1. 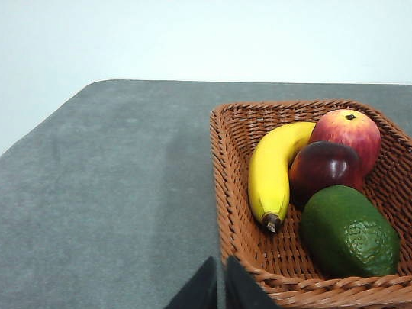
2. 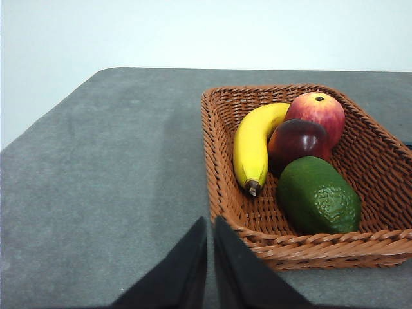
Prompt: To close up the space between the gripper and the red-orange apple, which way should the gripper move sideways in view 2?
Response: Right.

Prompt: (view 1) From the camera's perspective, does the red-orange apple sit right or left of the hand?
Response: Right.

